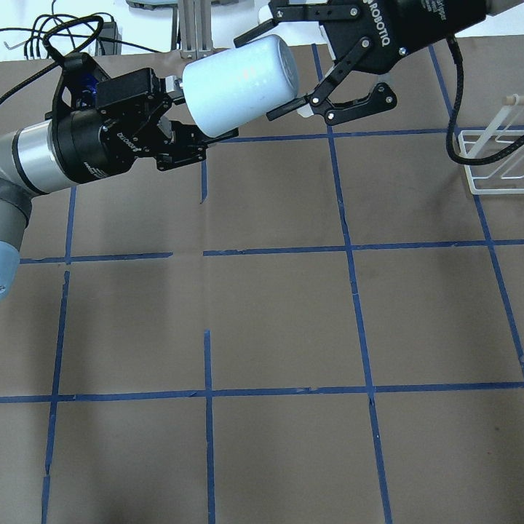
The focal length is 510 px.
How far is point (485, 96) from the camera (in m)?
0.985
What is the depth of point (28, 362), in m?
0.823
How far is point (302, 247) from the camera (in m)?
0.876
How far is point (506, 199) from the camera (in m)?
0.899
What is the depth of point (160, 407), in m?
0.777
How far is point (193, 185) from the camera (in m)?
0.942
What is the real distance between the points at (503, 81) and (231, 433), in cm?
85.6
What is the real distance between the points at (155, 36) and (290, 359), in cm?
84.4
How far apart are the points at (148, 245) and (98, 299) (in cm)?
12.8
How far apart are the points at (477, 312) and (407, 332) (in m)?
0.119
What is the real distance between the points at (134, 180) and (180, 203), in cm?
10.0
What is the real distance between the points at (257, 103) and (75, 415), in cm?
55.9
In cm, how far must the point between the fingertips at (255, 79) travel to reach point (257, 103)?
3.2
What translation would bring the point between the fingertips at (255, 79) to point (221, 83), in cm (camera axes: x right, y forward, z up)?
-3.1, -2.4, -1.2
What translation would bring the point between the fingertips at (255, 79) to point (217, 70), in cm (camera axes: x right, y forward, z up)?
-3.4, -2.5, -0.1
